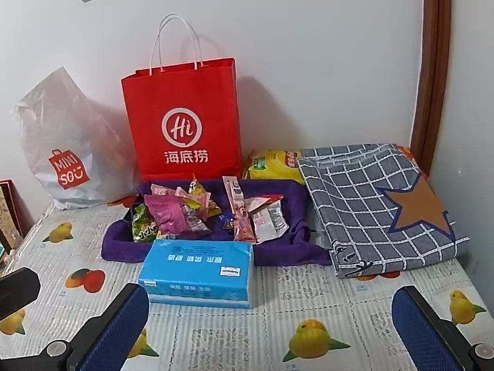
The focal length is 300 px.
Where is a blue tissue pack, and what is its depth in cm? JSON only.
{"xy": [210, 273], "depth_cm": 37.2}
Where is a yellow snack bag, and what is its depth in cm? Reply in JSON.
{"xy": [265, 163], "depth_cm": 64.6}
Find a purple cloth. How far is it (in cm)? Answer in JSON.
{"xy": [292, 249], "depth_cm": 44.6}
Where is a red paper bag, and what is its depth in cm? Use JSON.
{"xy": [181, 109], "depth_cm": 53.4}
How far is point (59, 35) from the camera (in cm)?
50.0
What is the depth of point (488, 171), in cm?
48.2
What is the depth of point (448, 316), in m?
0.352
